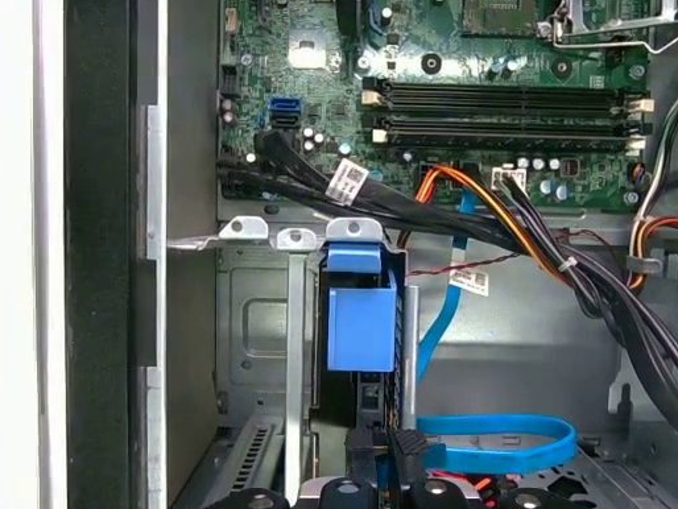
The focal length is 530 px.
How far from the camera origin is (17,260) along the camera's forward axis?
0.33 m

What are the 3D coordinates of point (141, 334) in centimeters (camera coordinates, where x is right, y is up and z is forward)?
(-5.8, -2.3, 15.4)

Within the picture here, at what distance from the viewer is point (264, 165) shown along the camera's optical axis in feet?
0.91

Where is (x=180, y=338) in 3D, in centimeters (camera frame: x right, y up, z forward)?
(-7.2, -3.8, 23.9)

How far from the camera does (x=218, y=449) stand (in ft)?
0.97

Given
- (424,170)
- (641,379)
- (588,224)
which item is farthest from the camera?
(588,224)

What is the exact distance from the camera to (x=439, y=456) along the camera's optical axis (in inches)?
6.36

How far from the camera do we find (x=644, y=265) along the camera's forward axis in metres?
0.28

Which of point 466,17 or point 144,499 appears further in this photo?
point 466,17

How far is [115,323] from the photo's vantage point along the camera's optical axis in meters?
0.15

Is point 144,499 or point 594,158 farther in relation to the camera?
point 594,158

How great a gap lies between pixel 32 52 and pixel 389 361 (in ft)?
0.99

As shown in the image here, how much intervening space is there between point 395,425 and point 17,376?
272 millimetres

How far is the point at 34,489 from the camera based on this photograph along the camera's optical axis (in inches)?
13.23

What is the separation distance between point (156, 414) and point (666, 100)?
1.060ft

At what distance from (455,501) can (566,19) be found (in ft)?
0.92

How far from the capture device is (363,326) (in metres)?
0.17

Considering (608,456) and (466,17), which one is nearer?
(466,17)

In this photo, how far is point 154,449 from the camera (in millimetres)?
159

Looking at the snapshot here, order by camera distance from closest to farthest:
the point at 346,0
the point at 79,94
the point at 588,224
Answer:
the point at 79,94, the point at 346,0, the point at 588,224

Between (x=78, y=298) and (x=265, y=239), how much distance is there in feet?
0.18

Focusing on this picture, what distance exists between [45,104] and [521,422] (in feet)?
1.05

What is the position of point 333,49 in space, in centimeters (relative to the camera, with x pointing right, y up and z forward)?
(-0.3, 11.8, 29.9)
